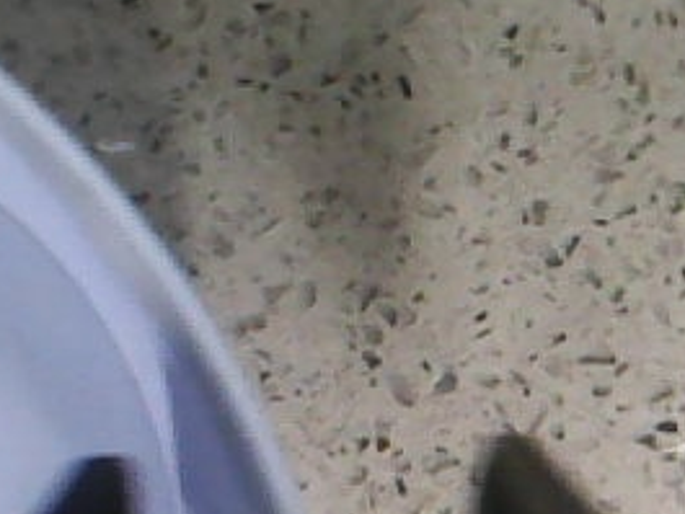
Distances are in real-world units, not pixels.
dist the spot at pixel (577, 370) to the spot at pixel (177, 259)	53 millimeters
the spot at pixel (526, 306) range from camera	161 millimeters
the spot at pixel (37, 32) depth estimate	156 millimeters
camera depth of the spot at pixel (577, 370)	162 millimeters
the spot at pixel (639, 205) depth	160 millimeters
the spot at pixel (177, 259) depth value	159 millimeters
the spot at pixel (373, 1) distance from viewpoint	157 millimeters
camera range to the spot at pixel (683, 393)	162 millimeters
